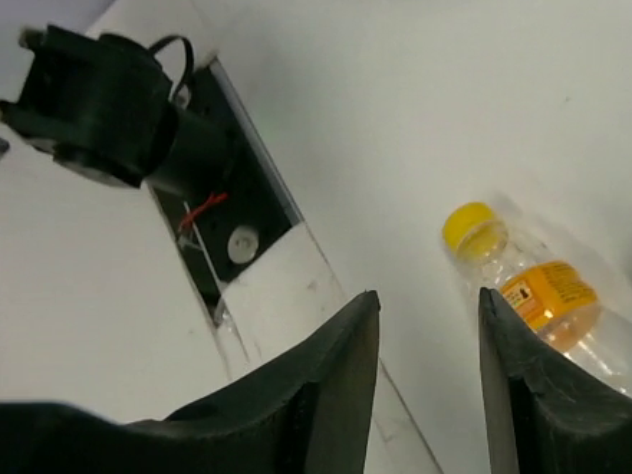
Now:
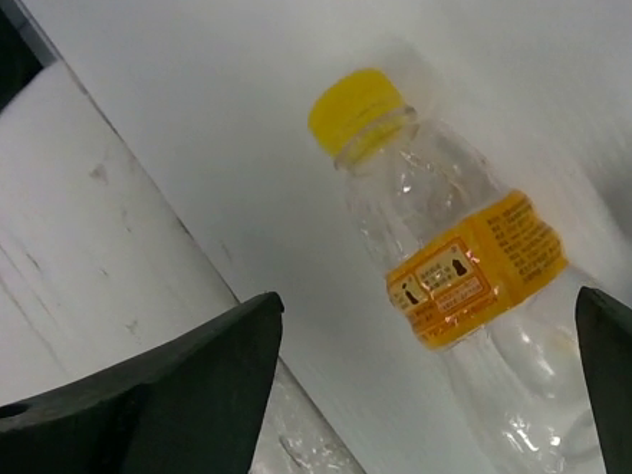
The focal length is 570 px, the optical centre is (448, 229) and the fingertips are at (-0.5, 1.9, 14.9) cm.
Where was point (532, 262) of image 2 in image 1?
[570, 292]
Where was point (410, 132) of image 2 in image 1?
[500, 234]
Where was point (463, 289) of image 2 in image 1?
[526, 306]
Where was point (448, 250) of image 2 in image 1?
[518, 284]
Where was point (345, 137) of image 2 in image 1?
[461, 236]
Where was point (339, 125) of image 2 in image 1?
[458, 230]
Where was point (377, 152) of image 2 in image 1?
[479, 246]
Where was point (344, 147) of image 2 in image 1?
[460, 243]
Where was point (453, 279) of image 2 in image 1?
[521, 300]
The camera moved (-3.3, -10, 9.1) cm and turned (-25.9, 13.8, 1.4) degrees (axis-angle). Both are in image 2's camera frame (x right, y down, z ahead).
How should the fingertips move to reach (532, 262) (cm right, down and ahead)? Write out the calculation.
Same point in image 1: (570, 292)
Lens distortion: small
Without the rotation = (570, 292) rotated by (25.9, -13.8, -1.4) degrees = (430, 25)
Shift in y = 25 − 262 = -237 px
Pixels from centre = 25 − 229 = -204 px
Depth = (focal length × move down − pixels from centre × move ahead) ÷ shift = (570 × (-10) − (-204) × 9.1) ÷ (-237) = (-5700 − (-1856.4)) ÷ (-237) = -3843.6 ÷ (-237) = 16.2 cm
Right of the camera = (x − centre x) × depth ÷ focal length = (532 − 448) × 16.2 ÷ 570 = 2.4 cm
Down from the camera = (y − centre y) × depth ÷ focal length = (262 − 229) × 16.2 ÷ 570 = 0.9 cm
Offset = (right, down, depth) − fingertips = (2.4, 0.9, 16.2) − (-0.5, 1.9, 14.9) = (2.9, -1.0, 1.3) cm
Is that point where the fingertips would close? no
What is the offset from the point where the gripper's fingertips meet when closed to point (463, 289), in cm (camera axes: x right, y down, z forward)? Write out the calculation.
Same point in image 1: (526, 306)
Lens distortion: small
Without the rotation = (526, 306) rotated by (25.9, -13.8, -1.4) degrees = (385, 40)
Shift in y = 40 − 289 = -249 px
Pixels from centre = 40 − 229 = -189 px
Depth = (focal length × move down − pixels from centre × move ahead) ÷ shift = (570 × (-10) − (-189) × 9.1) ÷ (-249) = (-5700 − (-1719.9)) ÷ (-249) = -3980.1 ÷ (-249) = 16.0 cm
Right of the camera = (x − centre x) × depth ÷ focal length = (463 − 448) × 16.0 ÷ 570 = 0.4 cm
Down from the camera = (y − centre y) × depth ÷ focal length = (289 − 229) × 16.0 ÷ 570 = 1.7 cm
Offset = (right, down, depth) − fingertips = (0.4, 1.7, 16.0) − (-0.5, 1.9, 14.9) = (0.9, -0.2, 1.1) cm
Is that point where the fingertips would close? maybe
